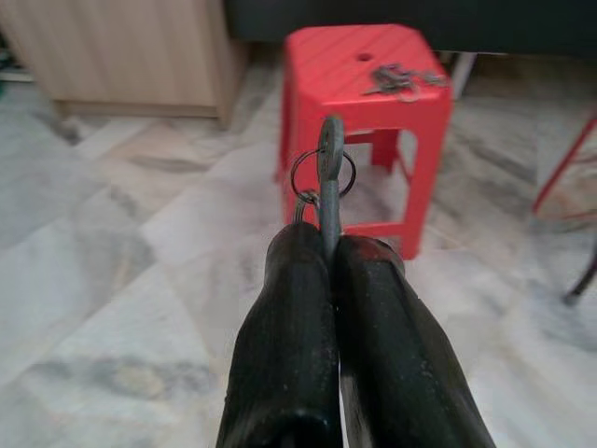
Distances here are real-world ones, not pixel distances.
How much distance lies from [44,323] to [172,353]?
0.996ft

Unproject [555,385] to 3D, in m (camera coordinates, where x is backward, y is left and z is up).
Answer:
(-0.790, -0.529, -0.337)

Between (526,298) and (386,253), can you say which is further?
(526,298)

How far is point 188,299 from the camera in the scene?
0.852 metres

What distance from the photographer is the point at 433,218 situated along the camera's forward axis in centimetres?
101.1

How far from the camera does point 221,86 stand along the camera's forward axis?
1.107 meters

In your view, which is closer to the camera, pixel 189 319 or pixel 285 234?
pixel 285 234

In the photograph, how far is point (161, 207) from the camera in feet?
3.302

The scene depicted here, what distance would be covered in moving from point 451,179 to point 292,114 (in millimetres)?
588

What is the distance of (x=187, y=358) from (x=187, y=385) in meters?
0.054

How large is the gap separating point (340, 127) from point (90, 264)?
3.161ft

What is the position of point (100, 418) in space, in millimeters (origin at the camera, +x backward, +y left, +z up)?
(-698, 375, -361)

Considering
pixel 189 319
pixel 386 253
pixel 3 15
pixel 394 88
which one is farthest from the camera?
pixel 3 15

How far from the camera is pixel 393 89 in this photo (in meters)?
0.606

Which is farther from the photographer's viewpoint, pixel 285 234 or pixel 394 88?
pixel 394 88

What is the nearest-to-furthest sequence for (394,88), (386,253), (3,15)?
(386,253), (394,88), (3,15)

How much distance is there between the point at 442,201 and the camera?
1046 mm

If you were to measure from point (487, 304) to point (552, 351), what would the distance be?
0.159m

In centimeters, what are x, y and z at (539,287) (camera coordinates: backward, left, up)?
(-90.9, -57.1, -15.4)

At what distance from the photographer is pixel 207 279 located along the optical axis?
88.1 cm

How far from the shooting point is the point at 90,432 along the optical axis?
683 millimetres

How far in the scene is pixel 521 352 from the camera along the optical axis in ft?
2.705

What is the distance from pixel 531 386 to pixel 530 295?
0.213 metres
